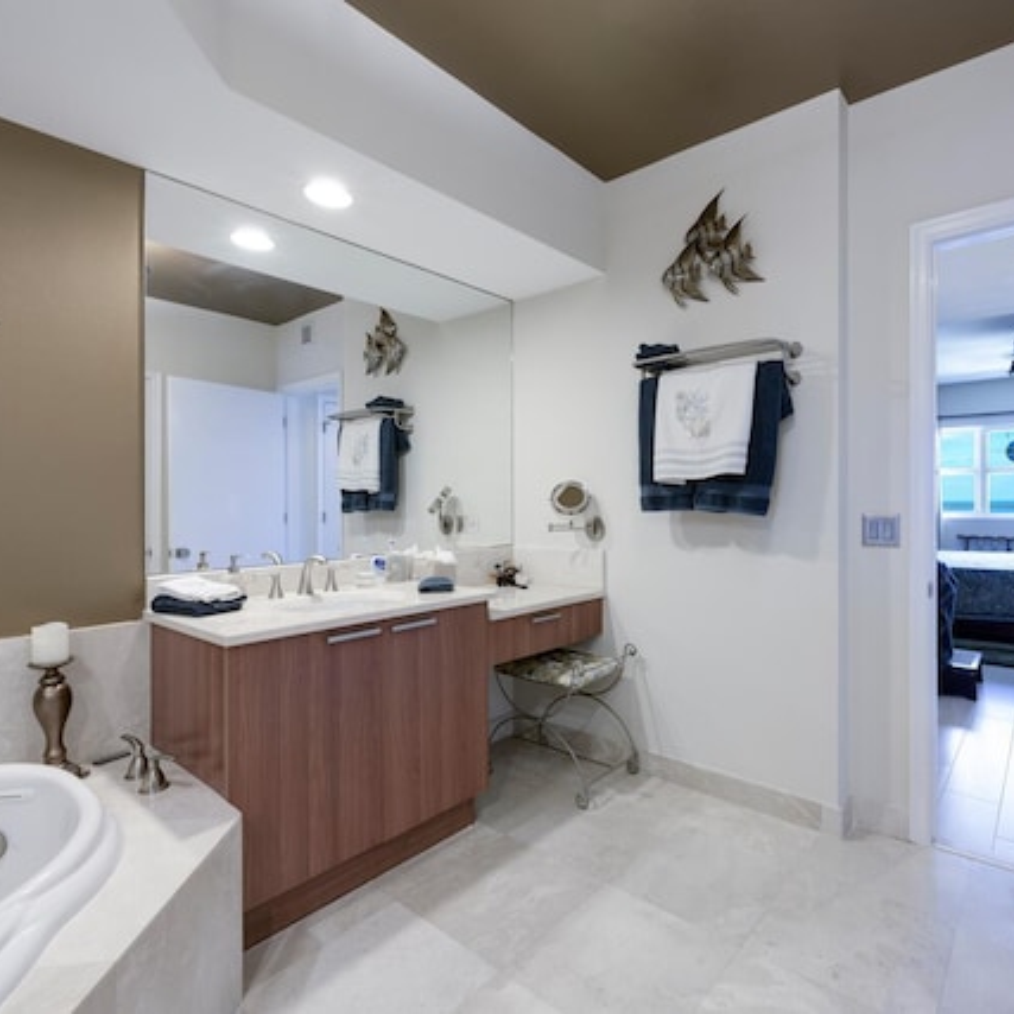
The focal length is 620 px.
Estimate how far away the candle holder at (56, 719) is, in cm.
165.3
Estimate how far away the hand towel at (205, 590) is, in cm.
191.9
